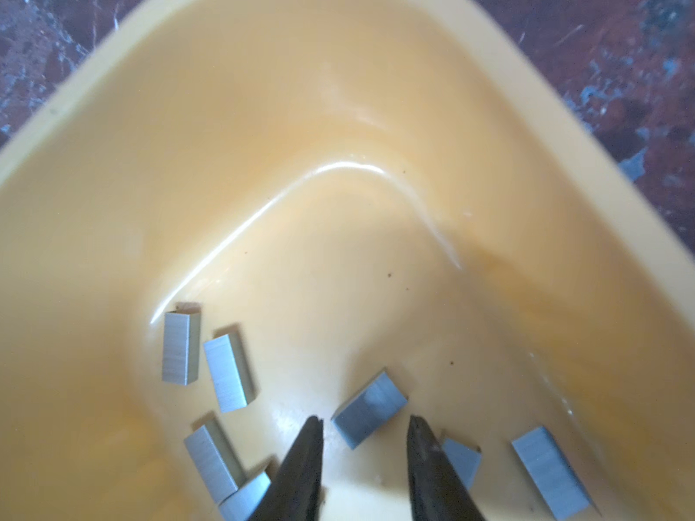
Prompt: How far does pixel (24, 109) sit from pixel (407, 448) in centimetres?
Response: About 23.7 cm

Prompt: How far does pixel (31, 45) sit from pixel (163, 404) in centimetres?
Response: About 18.4 cm

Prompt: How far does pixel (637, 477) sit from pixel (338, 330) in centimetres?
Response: About 10.0 cm

